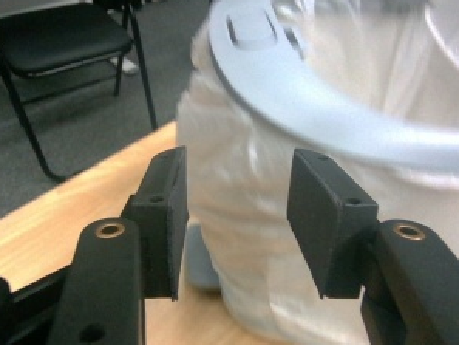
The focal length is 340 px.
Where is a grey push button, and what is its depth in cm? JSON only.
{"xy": [252, 36], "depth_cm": 16.3}
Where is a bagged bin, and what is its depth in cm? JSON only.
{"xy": [373, 53], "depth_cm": 27.1}
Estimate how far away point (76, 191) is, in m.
0.402
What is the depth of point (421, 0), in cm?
23.6
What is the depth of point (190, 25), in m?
2.021
